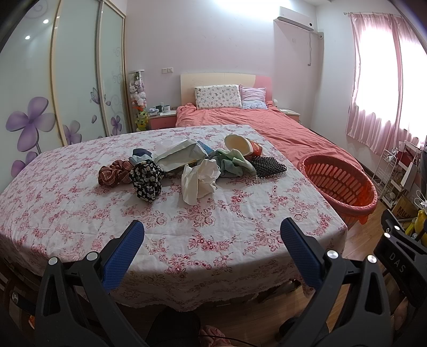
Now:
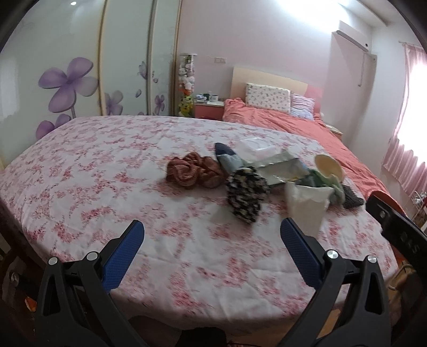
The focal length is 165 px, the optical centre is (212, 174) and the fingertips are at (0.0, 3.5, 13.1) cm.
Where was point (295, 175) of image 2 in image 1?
[195, 158]
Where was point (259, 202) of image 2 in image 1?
[154, 185]
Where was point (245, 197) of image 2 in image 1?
[140, 182]
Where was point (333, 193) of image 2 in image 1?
[231, 165]
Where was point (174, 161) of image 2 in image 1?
[102, 169]
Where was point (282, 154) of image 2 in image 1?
[182, 143]
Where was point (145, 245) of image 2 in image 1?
[83, 227]
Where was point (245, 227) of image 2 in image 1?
[147, 205]
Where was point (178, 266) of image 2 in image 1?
[98, 235]
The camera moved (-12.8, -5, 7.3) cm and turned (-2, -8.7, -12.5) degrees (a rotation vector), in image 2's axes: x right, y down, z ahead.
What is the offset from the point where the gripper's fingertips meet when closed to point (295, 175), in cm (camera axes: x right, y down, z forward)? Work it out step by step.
In image 1: (195, 158)
Lens distortion: too large to triangulate
Depth by eye ≈ 27.7 cm
Right of the camera ≈ 15.3 cm
Down from the camera ≈ 0.2 cm
Offset = (right, down, depth) − fingertips = (15.3, 0.2, 27.7) − (0.0, 3.5, 13.1) = (15.3, -3.3, 14.6) cm
Between the fingers? no
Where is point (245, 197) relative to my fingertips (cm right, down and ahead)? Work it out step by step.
In image 1: (140, 182)
Lens distortion: too large to triangulate
Depth by eye ≈ 21.7 cm
Right of the camera = (x − centre x) × depth / focal length = (245 − 212) × 21.7 / 165 = 4.3 cm
Down from the camera = (y − centre y) × depth / focal length = (197 − 174) × 21.7 / 165 = 3.0 cm
Offset = (right, down, depth) − fingertips = (4.3, 3.0, 21.7) − (0.0, 3.5, 13.1) = (4.3, -0.5, 8.6) cm
Between the fingers? no
